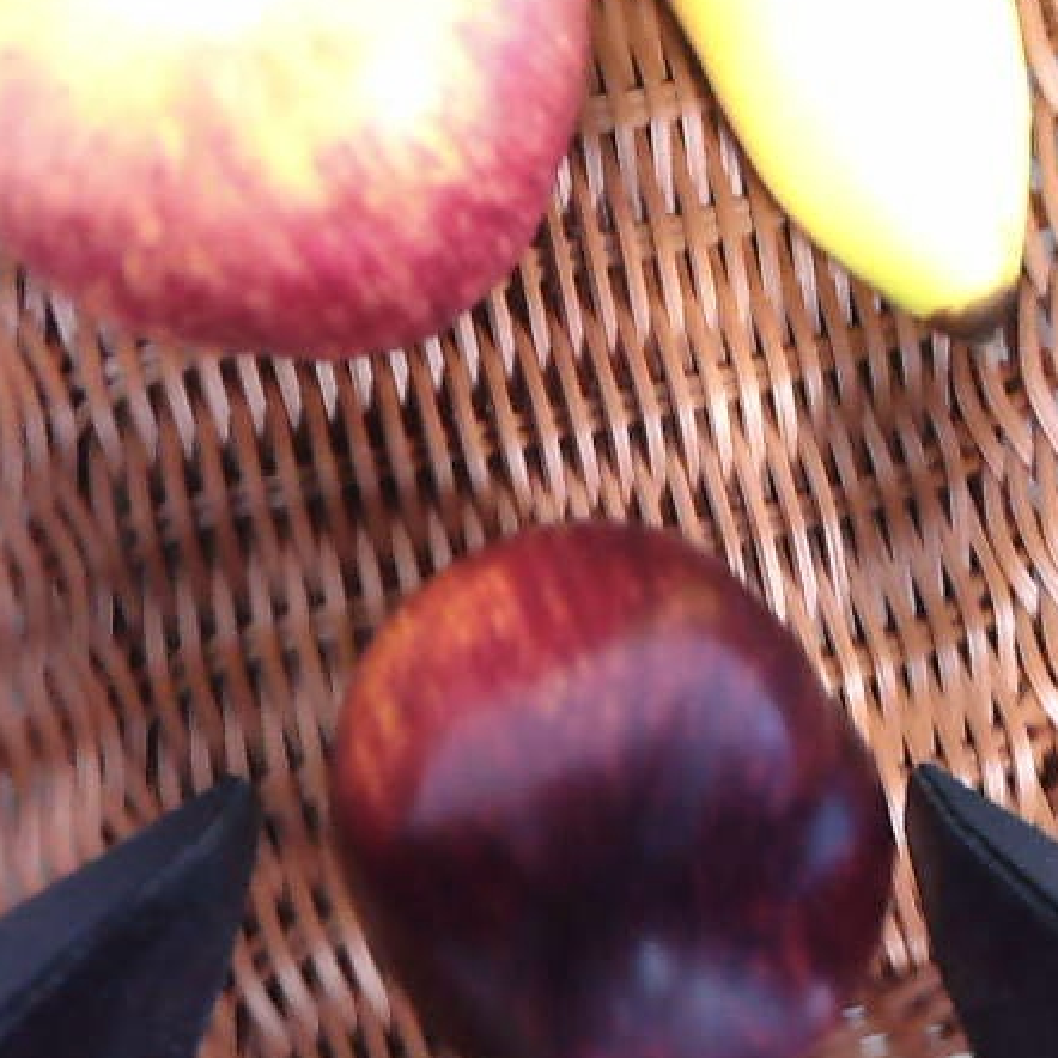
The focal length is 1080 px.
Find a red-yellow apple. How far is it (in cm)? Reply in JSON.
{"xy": [233, 132], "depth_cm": 9.4}
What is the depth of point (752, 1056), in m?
0.104
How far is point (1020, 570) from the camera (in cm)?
16.4
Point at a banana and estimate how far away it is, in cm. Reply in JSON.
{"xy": [855, 108], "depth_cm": 13.0}
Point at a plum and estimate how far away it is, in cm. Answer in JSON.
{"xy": [602, 800], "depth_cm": 10.0}
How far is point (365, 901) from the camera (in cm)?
11.0
